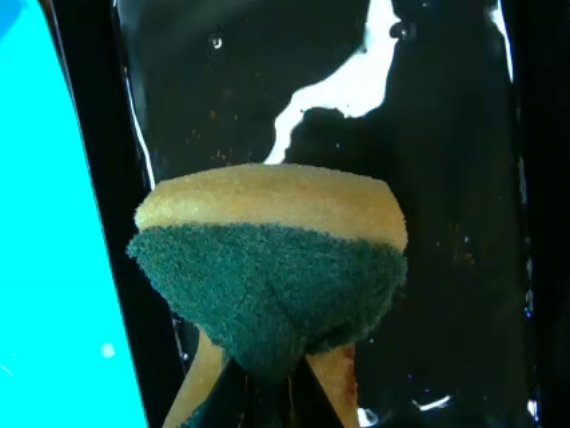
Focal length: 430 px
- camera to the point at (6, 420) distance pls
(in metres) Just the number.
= 0.261
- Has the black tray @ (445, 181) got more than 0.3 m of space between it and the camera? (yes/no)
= No
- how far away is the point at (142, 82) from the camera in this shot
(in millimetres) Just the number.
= 207
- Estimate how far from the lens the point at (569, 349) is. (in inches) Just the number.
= 7.0
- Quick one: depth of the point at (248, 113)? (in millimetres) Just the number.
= 203
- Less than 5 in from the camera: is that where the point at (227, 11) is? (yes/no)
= No
